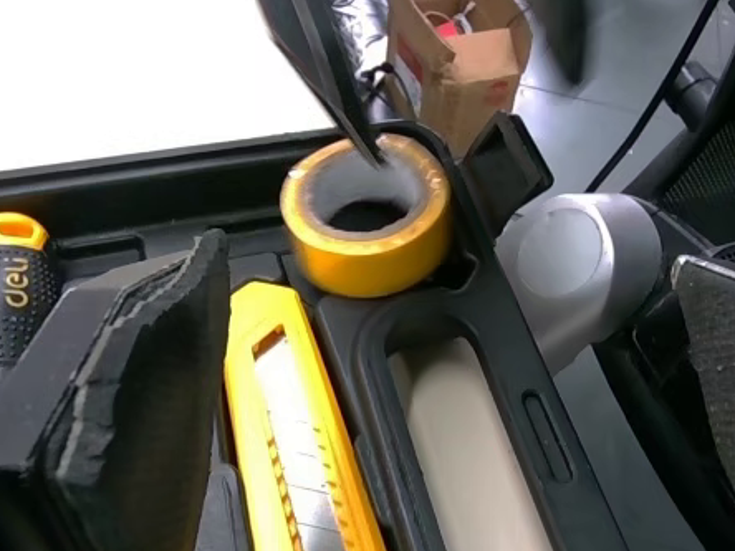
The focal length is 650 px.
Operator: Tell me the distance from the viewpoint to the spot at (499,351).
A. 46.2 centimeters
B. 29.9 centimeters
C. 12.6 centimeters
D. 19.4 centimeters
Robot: D.
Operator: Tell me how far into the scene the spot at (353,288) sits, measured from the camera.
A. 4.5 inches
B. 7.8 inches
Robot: B.
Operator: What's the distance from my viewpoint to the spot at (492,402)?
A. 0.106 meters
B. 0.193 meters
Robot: B.
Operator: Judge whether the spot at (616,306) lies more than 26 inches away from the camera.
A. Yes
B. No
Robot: B.
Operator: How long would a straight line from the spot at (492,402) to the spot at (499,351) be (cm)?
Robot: 1.6 centimeters
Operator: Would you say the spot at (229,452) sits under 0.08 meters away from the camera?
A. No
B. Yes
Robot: A.
